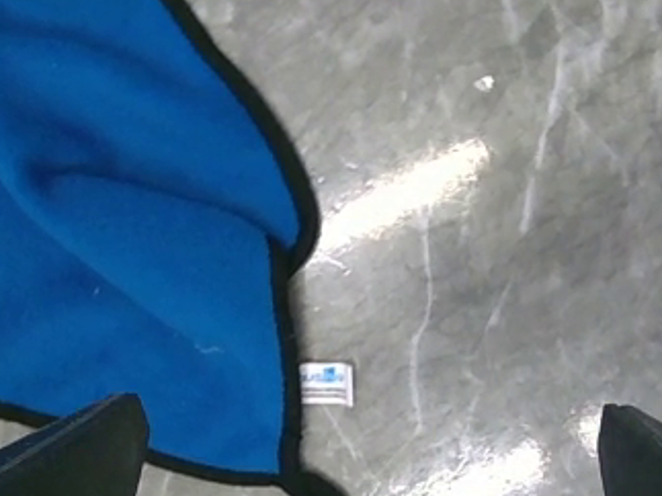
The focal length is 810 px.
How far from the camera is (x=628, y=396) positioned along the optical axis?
1.143 ft

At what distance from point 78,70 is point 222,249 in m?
0.098

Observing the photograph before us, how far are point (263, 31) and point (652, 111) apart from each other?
0.174 meters

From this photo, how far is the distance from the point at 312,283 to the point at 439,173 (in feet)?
0.253

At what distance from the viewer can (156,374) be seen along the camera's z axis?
388 mm

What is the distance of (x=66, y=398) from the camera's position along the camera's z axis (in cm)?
40.0

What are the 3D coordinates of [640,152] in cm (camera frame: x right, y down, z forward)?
(13.3, -4.1, 34.0)

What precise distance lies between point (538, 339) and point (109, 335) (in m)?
0.202

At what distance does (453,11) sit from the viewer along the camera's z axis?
0.353 meters

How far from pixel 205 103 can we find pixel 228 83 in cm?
1.4

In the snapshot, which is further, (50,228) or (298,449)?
(298,449)

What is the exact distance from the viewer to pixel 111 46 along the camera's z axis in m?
0.371

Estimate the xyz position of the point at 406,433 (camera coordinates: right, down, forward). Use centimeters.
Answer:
(3.6, 8.7, 37.1)

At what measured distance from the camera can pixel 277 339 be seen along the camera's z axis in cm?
35.9

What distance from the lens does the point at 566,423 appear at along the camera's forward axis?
1.164ft

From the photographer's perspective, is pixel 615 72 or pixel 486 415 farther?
pixel 486 415

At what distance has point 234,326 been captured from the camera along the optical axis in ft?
1.178

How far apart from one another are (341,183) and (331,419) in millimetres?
111

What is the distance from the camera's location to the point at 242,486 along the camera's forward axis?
0.386 m

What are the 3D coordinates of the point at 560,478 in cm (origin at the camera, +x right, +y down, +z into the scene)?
(10.6, 10.7, 35.7)
